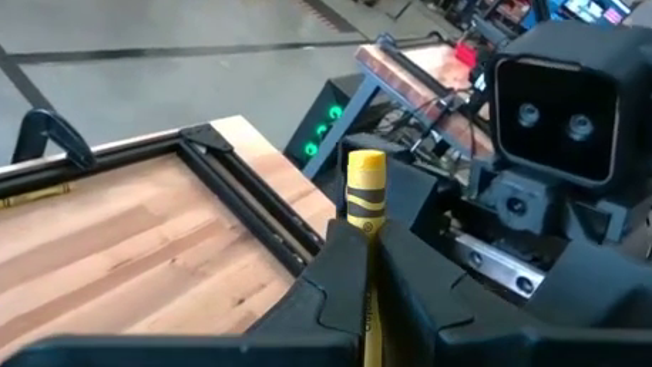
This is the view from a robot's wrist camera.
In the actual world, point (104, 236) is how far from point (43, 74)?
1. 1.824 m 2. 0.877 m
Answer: 1
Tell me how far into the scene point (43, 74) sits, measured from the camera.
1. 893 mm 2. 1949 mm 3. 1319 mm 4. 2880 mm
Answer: 2
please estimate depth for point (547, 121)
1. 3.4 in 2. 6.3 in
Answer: 2
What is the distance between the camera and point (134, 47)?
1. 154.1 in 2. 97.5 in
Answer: 2
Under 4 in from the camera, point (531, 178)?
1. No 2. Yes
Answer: 1
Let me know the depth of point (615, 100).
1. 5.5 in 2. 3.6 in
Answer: 1
